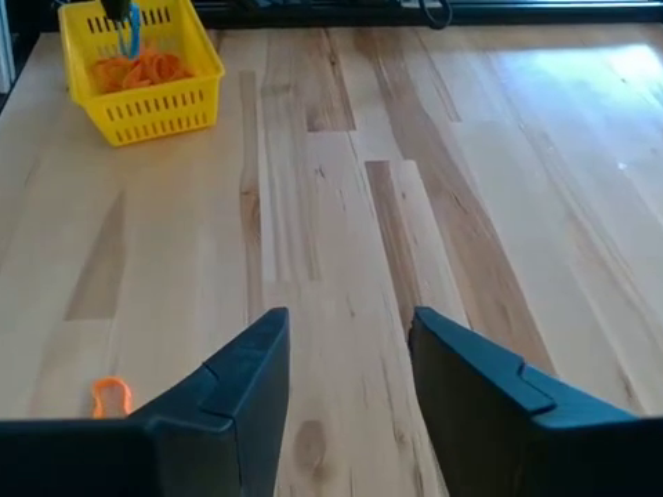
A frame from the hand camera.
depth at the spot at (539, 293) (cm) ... 31.1
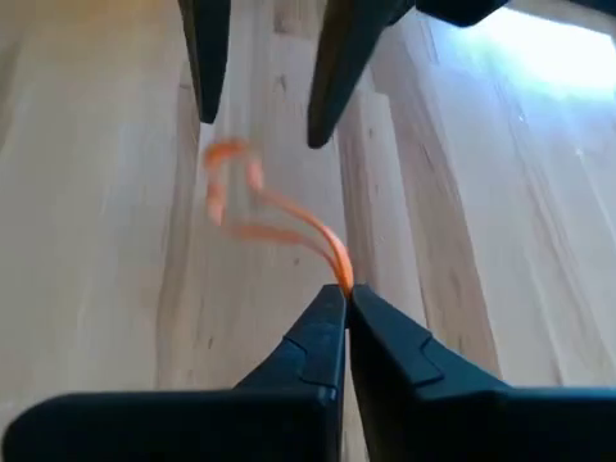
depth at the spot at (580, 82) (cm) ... 40.8
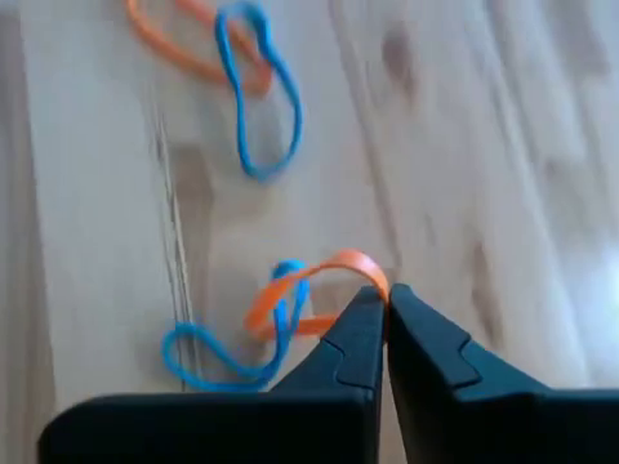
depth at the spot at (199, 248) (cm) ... 16.0
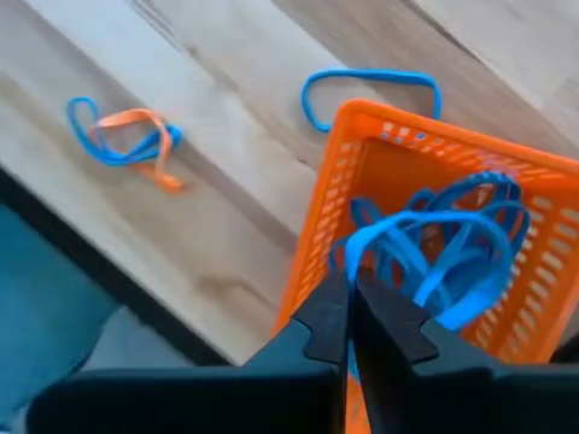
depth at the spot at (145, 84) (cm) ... 22.8
